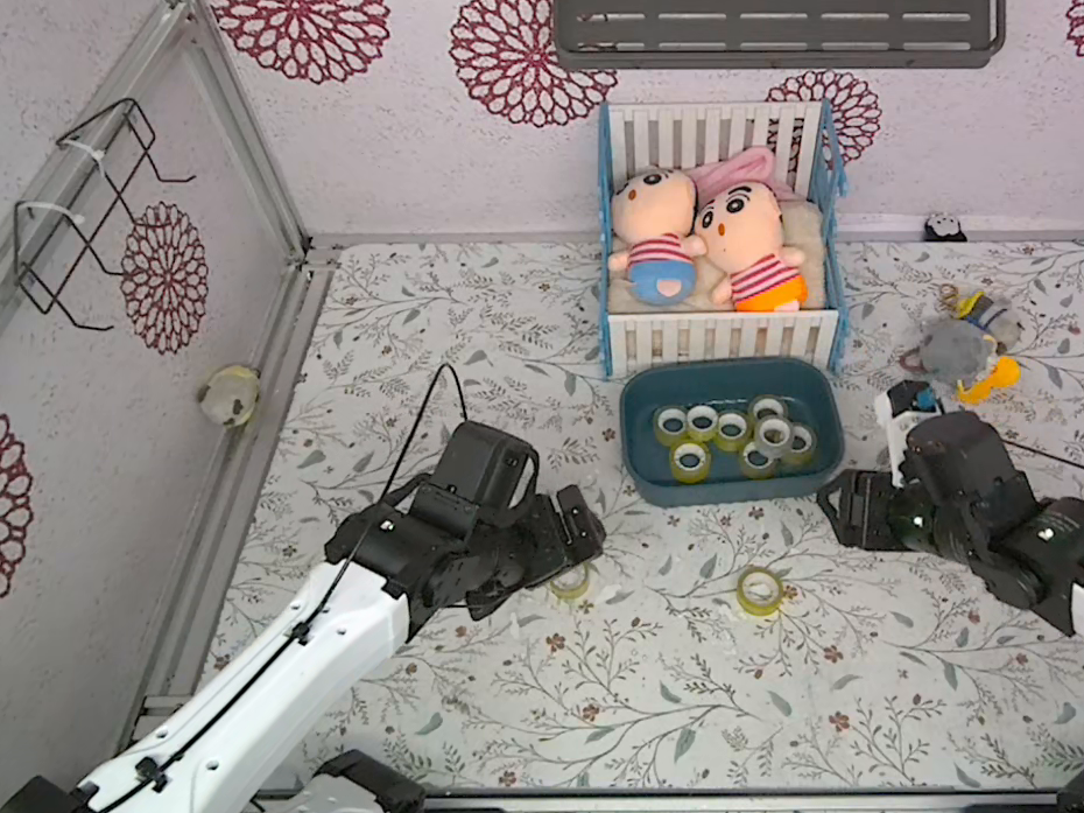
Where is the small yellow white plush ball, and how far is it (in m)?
(232, 392), 1.047 m
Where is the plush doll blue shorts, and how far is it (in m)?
(655, 218), 1.082 m
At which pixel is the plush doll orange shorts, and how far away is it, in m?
(741, 235), 1.041 m
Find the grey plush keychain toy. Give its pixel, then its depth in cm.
(950, 348), 103.6 cm
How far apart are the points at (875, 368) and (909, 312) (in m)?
0.118
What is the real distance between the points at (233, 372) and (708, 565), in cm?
62.8
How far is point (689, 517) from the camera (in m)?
0.966
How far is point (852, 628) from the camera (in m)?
0.890
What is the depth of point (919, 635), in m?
0.887
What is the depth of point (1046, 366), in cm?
110.5
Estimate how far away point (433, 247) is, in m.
1.234
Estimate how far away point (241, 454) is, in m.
1.044
